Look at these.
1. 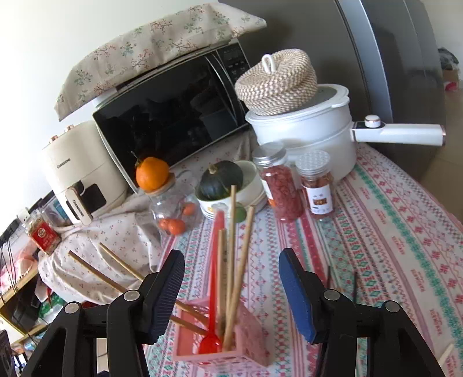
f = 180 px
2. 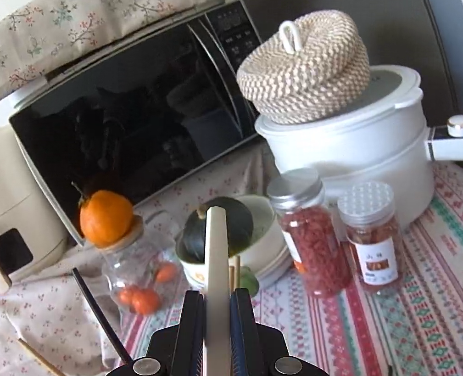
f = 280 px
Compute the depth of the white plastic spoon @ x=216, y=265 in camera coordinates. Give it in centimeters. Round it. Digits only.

13

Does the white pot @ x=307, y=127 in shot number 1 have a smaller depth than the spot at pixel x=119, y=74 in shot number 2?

yep

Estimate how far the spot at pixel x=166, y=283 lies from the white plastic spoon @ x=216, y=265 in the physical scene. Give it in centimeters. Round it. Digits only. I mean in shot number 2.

43

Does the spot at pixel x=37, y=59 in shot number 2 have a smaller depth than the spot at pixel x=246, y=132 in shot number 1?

yep

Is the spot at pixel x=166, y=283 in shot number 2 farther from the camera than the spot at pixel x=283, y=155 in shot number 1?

yep

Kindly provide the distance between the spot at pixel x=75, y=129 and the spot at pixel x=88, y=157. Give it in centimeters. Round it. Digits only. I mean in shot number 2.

5

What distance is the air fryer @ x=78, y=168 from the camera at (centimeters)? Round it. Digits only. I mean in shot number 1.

50

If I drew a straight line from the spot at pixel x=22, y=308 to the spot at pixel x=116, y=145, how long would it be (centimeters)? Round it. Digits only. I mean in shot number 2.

35

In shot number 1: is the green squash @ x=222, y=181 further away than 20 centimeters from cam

yep

